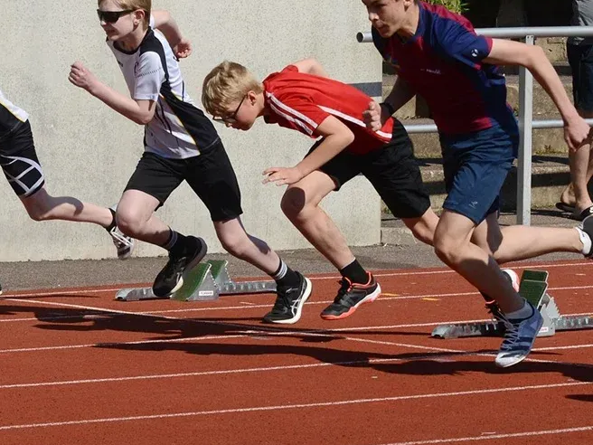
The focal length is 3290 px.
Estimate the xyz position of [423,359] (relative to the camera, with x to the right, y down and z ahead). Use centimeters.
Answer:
(60, 65, 1567)

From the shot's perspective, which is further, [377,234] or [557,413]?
[377,234]

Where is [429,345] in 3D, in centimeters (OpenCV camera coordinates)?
(67, 62, 1644)

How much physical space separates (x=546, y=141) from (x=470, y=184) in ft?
46.7

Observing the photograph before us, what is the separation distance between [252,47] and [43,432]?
36.8 ft

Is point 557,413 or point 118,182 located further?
point 118,182

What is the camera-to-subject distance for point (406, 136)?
17.8 meters

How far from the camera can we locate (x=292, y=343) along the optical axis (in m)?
16.7

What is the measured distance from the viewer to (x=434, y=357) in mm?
15760

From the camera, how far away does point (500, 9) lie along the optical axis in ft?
123

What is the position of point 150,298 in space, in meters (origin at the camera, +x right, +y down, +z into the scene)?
(-0.88, 0.46, 19.85)

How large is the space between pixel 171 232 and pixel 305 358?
326 centimetres

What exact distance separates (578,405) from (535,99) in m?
16.6

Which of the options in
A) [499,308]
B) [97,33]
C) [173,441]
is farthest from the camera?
[97,33]

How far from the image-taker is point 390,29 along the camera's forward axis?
1441 cm

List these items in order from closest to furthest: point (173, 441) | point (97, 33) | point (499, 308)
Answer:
point (173, 441) < point (499, 308) < point (97, 33)

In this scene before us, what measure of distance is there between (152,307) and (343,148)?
10.7 ft

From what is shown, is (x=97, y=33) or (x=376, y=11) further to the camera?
(x=97, y=33)

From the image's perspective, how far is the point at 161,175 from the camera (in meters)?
18.3

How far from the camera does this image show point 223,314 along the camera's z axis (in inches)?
737

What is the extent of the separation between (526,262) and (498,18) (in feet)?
48.4

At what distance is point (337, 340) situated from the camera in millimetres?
16900

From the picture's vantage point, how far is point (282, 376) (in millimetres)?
15004
